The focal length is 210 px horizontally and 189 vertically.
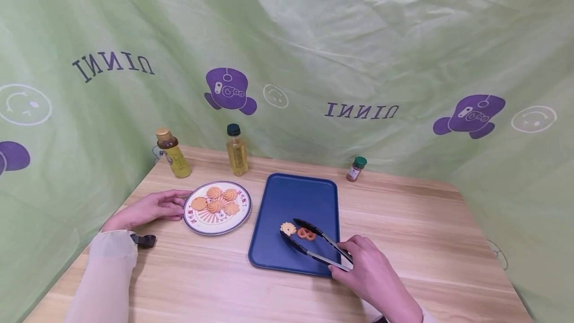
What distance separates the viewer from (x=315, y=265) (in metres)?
0.487

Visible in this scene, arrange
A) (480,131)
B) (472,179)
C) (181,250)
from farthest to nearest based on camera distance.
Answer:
(472,179) > (480,131) > (181,250)

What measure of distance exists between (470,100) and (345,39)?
371 mm

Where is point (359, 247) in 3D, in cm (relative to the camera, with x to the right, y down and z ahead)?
(13.5, 17.9, 39.5)

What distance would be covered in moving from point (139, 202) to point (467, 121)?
84.2 cm

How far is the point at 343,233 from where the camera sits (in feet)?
1.791

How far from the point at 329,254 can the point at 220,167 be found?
43.8cm

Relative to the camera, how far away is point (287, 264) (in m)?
0.485

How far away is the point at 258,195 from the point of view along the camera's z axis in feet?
1.992

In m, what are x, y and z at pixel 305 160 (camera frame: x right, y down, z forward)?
(0.065, -0.004, 0.750)

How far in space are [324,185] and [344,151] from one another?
0.133m

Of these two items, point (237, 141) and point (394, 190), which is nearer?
point (237, 141)

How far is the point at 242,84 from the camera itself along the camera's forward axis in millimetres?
511

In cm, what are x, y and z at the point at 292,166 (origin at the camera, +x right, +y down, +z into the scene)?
(1.8, 1.9, 73.1)

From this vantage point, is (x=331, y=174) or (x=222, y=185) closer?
(x=222, y=185)

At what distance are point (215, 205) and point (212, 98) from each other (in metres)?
0.317

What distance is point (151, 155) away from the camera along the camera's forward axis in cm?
72.0

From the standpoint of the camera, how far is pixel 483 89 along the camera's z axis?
0.479 metres

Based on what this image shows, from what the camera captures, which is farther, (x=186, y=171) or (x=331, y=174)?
(x=331, y=174)

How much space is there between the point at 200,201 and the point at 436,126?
2.272 ft

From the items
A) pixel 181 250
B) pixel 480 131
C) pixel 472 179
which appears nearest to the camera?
pixel 181 250

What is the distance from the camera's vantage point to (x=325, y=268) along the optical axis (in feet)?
1.588

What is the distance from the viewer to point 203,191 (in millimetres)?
602
